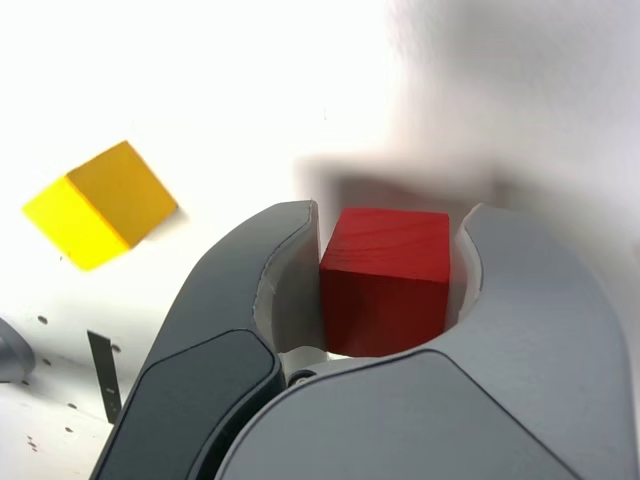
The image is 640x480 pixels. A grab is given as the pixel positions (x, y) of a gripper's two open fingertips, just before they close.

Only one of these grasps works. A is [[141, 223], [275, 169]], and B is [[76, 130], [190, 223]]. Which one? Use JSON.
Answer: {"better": "B", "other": "finger_hits_object"}

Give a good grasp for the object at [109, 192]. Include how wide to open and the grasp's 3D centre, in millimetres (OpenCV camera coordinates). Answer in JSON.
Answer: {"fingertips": [[83, 127], [146, 253]], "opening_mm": 71, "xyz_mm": [-100, -22, 195]}

